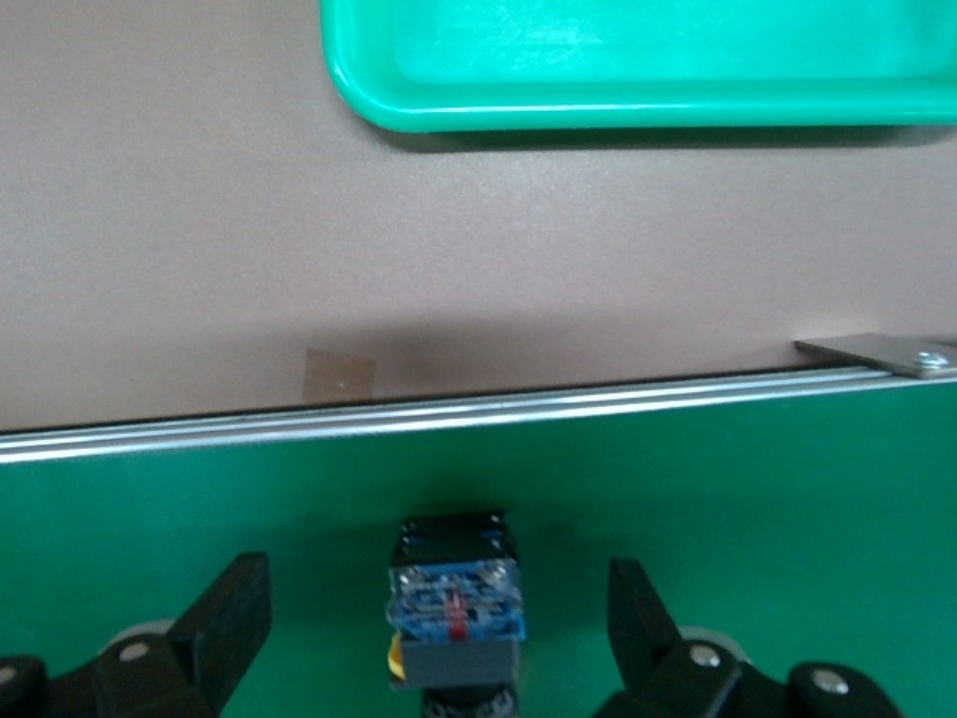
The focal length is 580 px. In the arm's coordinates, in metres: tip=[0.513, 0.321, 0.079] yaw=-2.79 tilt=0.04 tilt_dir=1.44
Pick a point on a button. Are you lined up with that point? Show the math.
Button: at (453, 591)
Where the gripper would land: (444, 572)
Offset right in the image ~ 0.004 m
Offset up in the image ~ 0.001 m
Image right, in the arm's axes = (cos(yaw), sin(yaw)) = (cos(-2.79), sin(-2.79)) = (-0.939, -0.344)
Image up, in the arm's axes = (-sin(yaw), cos(yaw)) = (0.344, -0.939)
Move = offset right * image right + offset up * image up = 0.004 * (-0.939, -0.344) + 0.001 * (0.344, -0.939) = (-0.003, -0.002) m
New position = tip + move = (0.513, 0.321) + (-0.003, -0.002) = (0.510, 0.319) m
Length of the move = sqrt((-0.003)**2 + (-0.002)**2) = 0.004 m
Lined up (within 0.02 m)? 0.004 < 0.02, so yes
